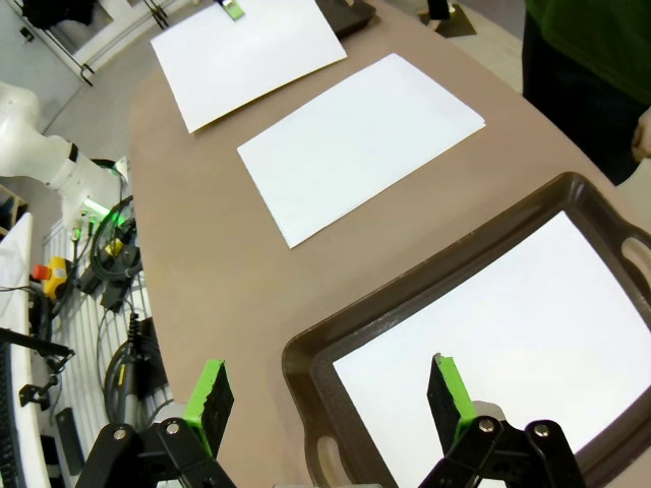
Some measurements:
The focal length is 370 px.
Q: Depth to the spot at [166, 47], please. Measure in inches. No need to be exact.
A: 21 inches.
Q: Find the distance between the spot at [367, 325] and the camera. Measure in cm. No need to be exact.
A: 37 centimeters.
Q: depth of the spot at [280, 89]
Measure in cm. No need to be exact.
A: 57 centimeters.
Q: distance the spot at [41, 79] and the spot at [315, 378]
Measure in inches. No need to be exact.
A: 187 inches.
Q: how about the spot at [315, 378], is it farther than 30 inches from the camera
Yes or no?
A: No.
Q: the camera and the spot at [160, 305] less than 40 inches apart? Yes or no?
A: Yes.
